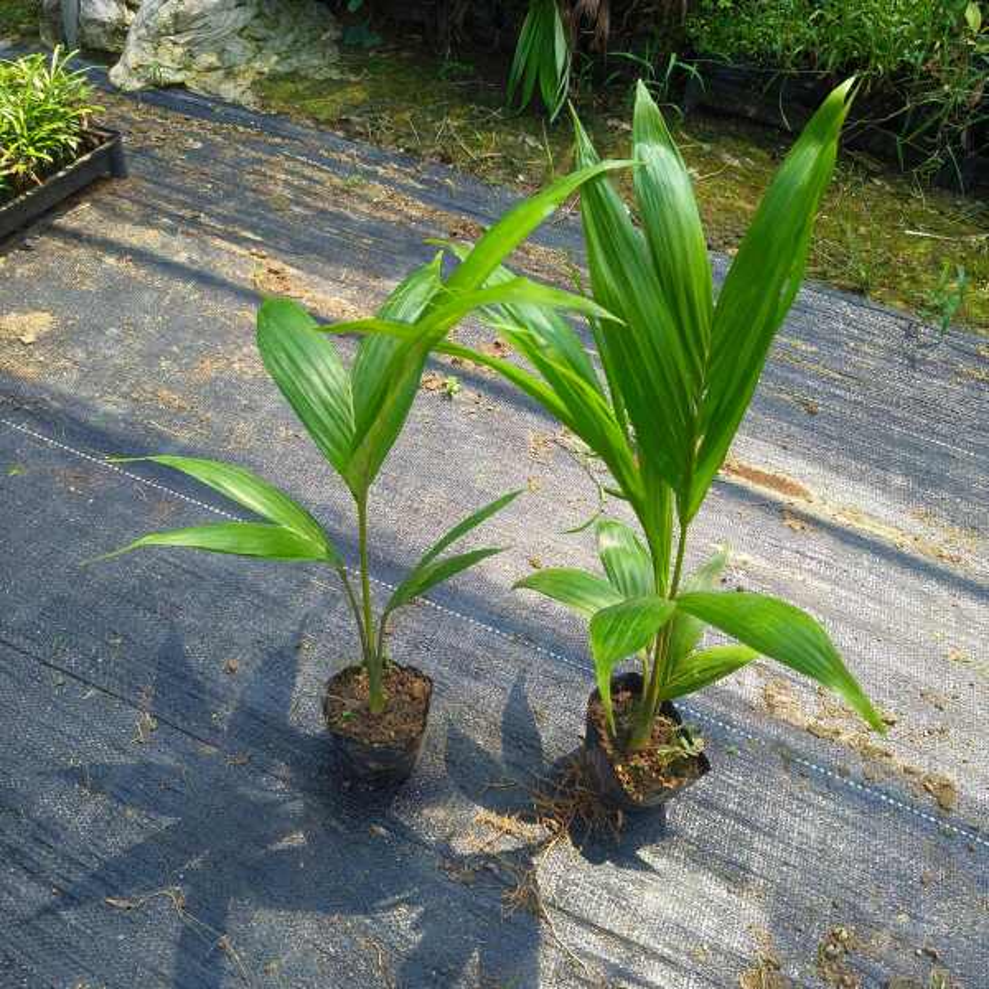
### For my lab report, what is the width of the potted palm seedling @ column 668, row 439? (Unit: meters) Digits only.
0.32

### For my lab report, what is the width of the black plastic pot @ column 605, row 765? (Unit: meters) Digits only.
0.11

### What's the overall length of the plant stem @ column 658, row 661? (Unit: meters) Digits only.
0.21

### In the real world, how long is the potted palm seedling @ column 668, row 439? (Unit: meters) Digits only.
0.58

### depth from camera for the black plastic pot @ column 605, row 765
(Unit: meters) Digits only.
1.46

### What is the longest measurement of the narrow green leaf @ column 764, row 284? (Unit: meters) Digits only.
0.36

